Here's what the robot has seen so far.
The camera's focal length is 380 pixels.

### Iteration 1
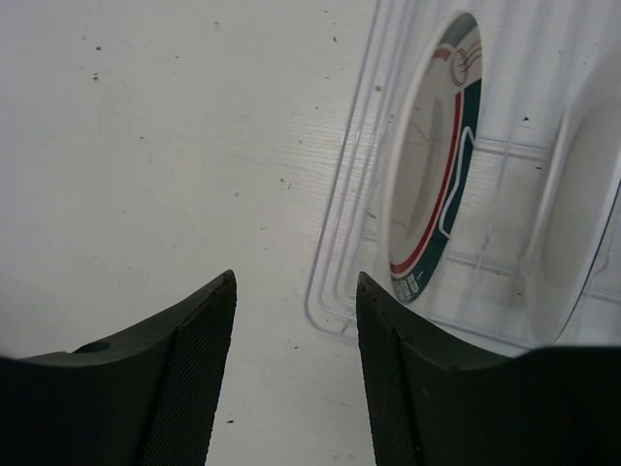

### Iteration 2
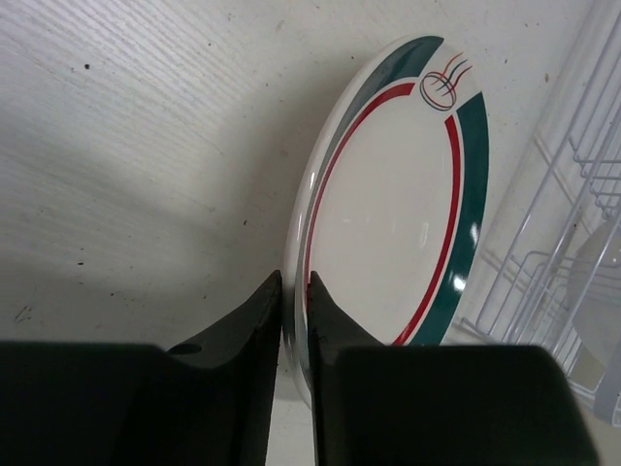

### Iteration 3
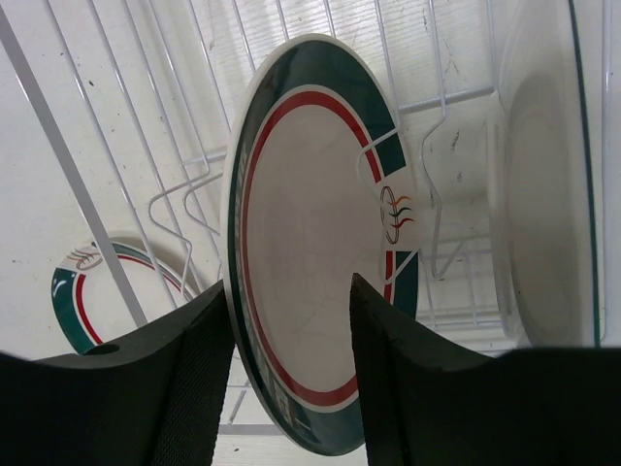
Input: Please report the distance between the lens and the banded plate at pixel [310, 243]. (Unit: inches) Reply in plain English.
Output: The camera depth at the banded plate at pixel [310, 243] is 6.9 in.
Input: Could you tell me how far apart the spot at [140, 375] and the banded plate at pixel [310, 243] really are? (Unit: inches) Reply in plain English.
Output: The estimated distance from the banded plate at pixel [310, 243] to the spot at [140, 375] is 4.6 in.
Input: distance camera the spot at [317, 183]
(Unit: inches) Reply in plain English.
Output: Judging by eye, the spot at [317, 183] is 7.1 in from the camera.
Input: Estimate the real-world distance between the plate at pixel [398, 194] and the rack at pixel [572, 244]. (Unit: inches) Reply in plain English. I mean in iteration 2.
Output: A straight line from the plate at pixel [398, 194] to the rack at pixel [572, 244] would be 12.6 in long.
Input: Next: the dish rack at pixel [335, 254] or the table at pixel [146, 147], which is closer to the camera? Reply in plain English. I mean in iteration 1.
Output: Comparing the dish rack at pixel [335, 254] and the table at pixel [146, 147], the smaller distance from the camera belongs to the dish rack.
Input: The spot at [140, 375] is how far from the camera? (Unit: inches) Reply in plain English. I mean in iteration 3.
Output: Relative to the camera, the spot at [140, 375] sits at a depth of 2.5 in.
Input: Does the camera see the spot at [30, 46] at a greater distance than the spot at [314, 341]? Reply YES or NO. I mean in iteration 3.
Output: YES.
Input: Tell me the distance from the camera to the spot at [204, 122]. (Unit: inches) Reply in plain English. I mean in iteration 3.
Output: The camera sees the spot at [204, 122] at a depth of 12.2 in.
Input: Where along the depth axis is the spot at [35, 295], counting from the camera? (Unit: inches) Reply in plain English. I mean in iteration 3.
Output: The distance from the camera to the spot at [35, 295] is 17.9 in.
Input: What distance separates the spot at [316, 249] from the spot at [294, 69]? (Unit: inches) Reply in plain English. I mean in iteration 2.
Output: Going straight from the spot at [316, 249] to the spot at [294, 69] covers 3.5 in.
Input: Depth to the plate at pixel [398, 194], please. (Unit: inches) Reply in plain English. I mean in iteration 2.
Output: In camera coordinates, the plate at pixel [398, 194] has a depth of 9.1 in.
